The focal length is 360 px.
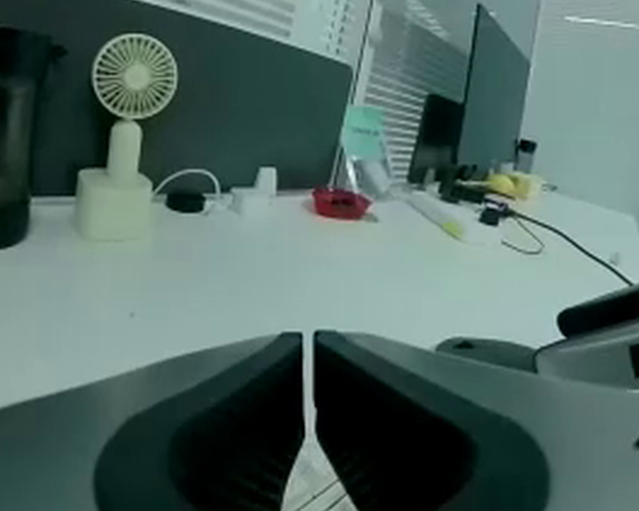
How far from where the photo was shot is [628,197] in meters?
1.330

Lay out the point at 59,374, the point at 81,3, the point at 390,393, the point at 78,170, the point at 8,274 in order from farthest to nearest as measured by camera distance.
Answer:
the point at 78,170 → the point at 81,3 → the point at 8,274 → the point at 59,374 → the point at 390,393

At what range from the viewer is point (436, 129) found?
89.1 cm

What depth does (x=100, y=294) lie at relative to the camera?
10.65 inches

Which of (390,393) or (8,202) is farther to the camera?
(8,202)

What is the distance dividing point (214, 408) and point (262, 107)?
1.626ft

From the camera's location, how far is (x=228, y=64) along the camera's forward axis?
1.404 ft

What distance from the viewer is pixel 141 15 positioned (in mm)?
322

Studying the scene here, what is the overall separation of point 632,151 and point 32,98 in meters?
1.931

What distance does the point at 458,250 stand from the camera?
563mm

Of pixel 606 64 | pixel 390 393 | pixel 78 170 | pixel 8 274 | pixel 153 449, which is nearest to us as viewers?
pixel 153 449

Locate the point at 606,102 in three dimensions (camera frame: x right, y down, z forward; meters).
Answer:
(1.283, -0.596, 1.287)

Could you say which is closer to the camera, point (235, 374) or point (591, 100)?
point (235, 374)

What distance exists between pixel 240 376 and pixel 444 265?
45.8 centimetres

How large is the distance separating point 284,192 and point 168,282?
0.331 metres

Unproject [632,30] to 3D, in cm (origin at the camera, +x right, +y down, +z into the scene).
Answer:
(141.3, -88.8, 112.4)

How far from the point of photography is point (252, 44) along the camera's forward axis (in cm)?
43.8

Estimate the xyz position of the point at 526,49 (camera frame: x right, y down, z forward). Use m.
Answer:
(0.954, -0.873, 1.345)

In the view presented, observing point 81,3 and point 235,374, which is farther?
point 81,3

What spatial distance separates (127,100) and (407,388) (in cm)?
36.9

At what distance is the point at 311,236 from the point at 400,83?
497 millimetres

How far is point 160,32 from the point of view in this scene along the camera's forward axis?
13.72 inches

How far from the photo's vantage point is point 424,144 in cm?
88.3
